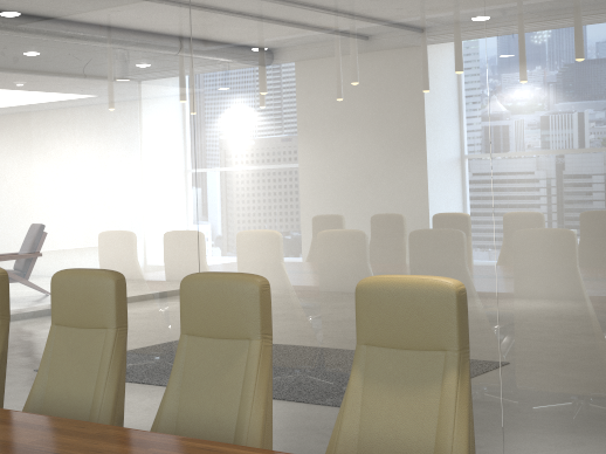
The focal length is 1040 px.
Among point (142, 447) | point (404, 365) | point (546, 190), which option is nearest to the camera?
point (142, 447)

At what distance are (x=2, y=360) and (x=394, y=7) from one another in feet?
9.13

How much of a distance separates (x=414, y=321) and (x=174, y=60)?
338 centimetres

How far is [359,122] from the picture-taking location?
5.85 metres

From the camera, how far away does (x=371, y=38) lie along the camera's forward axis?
5779 mm

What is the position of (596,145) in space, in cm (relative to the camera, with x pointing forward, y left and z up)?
(511, -142, 40)

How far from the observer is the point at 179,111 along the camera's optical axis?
6.60 meters

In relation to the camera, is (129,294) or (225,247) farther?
(129,294)

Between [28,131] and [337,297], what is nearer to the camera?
[337,297]

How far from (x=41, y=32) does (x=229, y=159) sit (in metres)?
1.96

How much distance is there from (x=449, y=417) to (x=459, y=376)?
0.15m

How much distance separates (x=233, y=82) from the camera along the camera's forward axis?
6.35m

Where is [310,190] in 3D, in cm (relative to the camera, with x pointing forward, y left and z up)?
(606, -4, 22)

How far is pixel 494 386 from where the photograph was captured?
18.0 ft

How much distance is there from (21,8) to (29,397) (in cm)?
368

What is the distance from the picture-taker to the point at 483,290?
549 centimetres

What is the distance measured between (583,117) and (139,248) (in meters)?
3.07

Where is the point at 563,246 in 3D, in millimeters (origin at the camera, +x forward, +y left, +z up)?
(5235, -1283, -91)

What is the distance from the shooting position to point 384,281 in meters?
3.85

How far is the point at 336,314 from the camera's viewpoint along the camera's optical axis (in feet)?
19.7

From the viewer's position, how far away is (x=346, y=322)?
597 cm

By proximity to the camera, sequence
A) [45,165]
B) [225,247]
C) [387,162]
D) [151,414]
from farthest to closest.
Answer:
[45,165] → [151,414] → [225,247] → [387,162]
